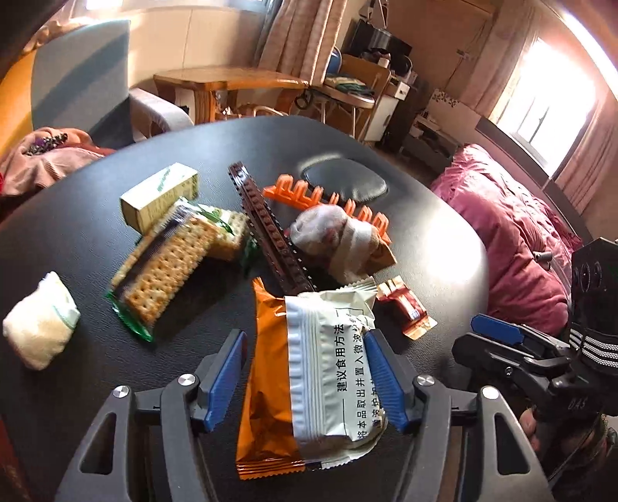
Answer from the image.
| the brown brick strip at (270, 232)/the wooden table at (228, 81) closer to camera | brown brick strip |
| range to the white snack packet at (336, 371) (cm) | 9.2 |
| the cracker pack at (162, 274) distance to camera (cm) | 14.4 |
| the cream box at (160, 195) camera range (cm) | 15.7 |
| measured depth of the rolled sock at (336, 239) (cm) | 18.3 |
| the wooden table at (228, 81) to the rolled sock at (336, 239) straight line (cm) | 74.1 |
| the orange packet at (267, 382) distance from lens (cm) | 9.0 |
